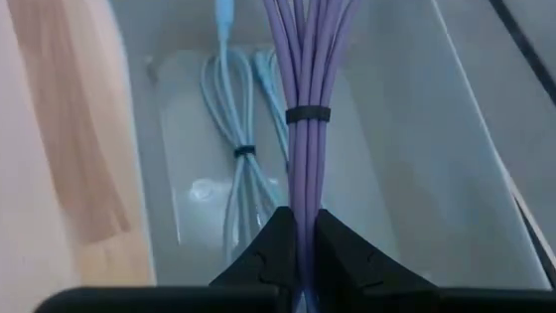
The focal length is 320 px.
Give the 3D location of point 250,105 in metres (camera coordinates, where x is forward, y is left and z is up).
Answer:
(0.200, 0.017, 0.031)

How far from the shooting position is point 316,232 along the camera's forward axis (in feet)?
0.29

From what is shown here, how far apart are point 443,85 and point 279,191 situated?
103 mm

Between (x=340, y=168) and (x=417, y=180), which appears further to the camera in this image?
(x=340, y=168)

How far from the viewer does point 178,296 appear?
0.04 m

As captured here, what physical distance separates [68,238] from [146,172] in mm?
52

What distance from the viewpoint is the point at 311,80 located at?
100mm

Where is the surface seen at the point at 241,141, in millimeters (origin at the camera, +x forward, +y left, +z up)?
(191, 21, 9)

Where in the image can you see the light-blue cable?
(242, 160)

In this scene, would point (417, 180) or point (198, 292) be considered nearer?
point (198, 292)

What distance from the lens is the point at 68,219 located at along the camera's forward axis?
0.17 m

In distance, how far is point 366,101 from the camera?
212 millimetres

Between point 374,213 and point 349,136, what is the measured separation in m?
0.05

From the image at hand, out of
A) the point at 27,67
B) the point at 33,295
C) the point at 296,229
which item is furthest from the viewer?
the point at 27,67

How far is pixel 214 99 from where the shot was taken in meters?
0.20

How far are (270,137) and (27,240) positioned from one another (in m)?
0.14

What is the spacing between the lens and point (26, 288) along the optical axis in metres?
0.16

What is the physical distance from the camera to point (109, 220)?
173mm
